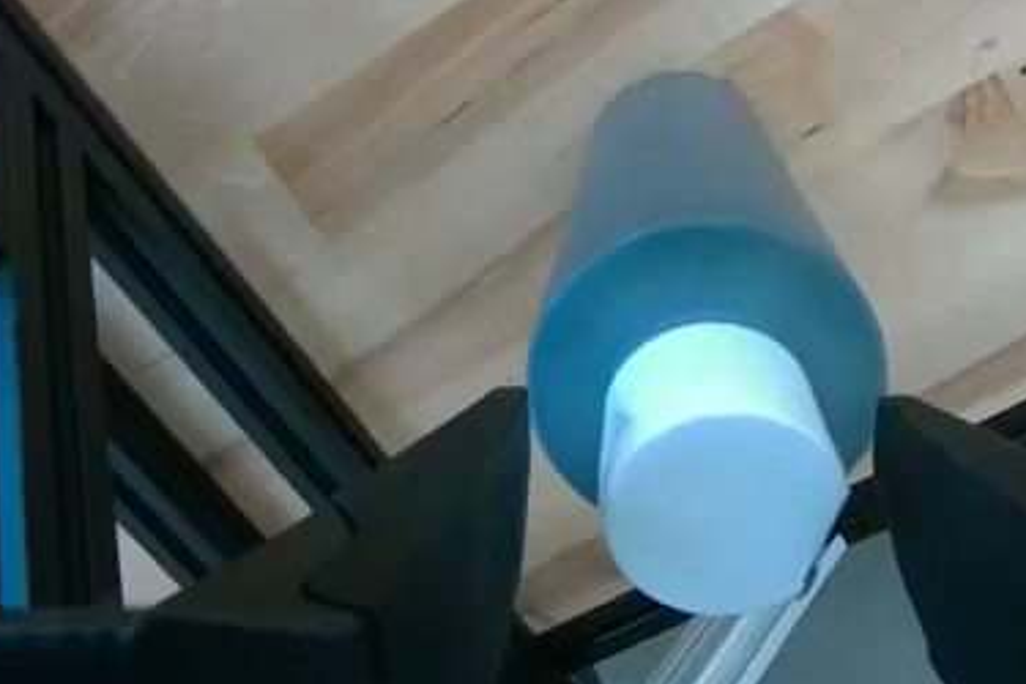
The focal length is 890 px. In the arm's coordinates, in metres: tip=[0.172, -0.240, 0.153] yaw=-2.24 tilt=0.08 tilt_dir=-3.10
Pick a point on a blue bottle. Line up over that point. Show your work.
Blue bottle: pixel (696, 365)
Where the gripper would land: (705, 428)
Error right in the image ≈ -0.002 m
Error up in the image ≈ 0.011 m
Image right, in the arm's axes = (cos(yaw), sin(yaw)) = (cos(-2.24), sin(-2.24)) = (-0.620, -0.784)
Image up, in the arm's axes = (-sin(yaw), cos(yaw)) = (0.784, -0.620)
Move = error right × image right + error up × image up = -0.002 × (-0.620, -0.784) + 0.011 × (0.784, -0.620) = (0.010, -0.005) m
Target = tip + move = (0.172, -0.240) + (0.010, -0.005) = (0.182, -0.245) m
Length of the move = √(0.010² + (-0.005)²) = 0.011 m
Lined up before moving (within 0.02 m)? 0.011 < 0.02, so yes
